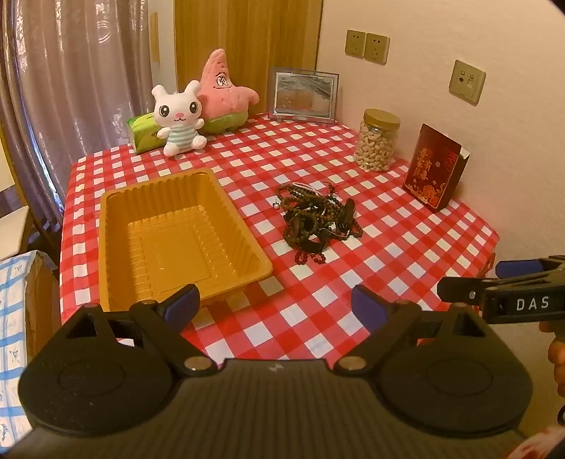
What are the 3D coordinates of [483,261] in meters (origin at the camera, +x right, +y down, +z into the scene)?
(0.435, 0.079, 0.421)

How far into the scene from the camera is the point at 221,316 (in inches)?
13.23

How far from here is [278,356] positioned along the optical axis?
300mm

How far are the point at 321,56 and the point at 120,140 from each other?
4.167 feet

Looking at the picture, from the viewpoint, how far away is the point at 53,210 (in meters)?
1.31

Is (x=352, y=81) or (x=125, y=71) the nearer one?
(x=352, y=81)

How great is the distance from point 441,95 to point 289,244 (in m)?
0.55

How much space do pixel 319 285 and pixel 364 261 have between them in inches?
3.78

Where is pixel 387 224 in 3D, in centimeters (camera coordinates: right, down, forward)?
(22.2, 0.2, 49.2)

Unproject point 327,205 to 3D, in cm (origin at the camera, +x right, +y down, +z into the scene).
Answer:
(9.8, -3.5, 49.8)

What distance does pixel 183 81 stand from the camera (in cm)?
67.5

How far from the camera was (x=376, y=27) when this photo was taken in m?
0.58

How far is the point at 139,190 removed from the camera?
1.428 ft

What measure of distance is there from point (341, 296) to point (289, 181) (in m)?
0.30

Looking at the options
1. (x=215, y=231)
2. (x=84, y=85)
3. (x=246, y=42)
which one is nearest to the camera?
(x=215, y=231)

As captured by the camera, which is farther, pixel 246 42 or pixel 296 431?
pixel 246 42

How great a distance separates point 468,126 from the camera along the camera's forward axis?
0.48 m

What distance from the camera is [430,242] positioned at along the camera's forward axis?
17.98 inches

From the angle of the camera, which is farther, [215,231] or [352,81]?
[352,81]

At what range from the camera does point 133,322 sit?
79 millimetres

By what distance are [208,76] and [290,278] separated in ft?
1.99

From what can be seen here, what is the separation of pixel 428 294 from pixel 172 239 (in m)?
0.44

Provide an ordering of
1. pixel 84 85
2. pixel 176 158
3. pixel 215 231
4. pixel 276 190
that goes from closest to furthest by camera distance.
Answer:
pixel 215 231, pixel 276 190, pixel 176 158, pixel 84 85
